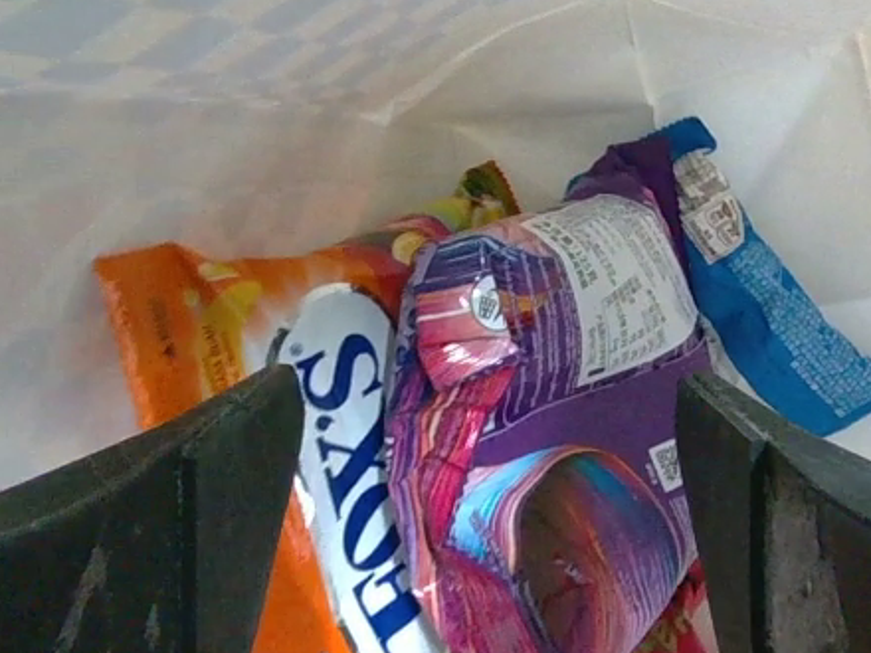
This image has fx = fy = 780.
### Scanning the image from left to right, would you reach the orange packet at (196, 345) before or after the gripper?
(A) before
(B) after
A

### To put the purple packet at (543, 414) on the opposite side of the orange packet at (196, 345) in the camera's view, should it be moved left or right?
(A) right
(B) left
B

